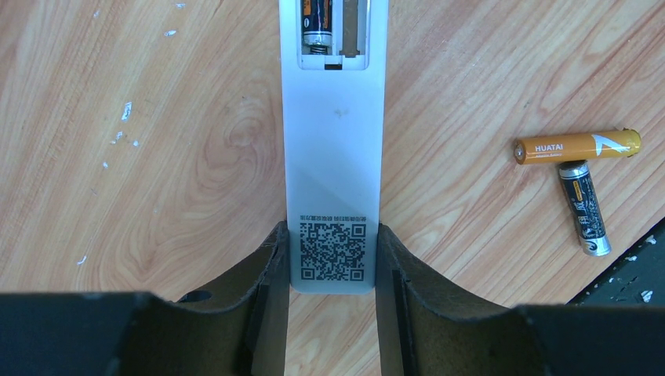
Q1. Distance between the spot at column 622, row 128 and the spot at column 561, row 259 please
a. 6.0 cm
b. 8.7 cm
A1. a.

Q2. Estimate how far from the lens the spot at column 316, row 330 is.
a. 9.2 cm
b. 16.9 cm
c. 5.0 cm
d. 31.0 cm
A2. b.

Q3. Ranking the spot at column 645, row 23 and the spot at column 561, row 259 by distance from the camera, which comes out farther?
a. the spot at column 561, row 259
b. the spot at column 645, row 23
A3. a.

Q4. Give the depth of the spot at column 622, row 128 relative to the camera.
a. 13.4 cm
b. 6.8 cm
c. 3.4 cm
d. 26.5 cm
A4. a.

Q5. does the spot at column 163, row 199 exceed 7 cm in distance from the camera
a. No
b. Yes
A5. b.

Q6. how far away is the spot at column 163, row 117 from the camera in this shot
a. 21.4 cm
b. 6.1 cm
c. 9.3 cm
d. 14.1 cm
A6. d.

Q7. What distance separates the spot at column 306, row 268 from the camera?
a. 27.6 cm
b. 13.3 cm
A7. b.

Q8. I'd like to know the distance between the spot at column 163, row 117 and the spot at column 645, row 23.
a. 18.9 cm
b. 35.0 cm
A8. a.

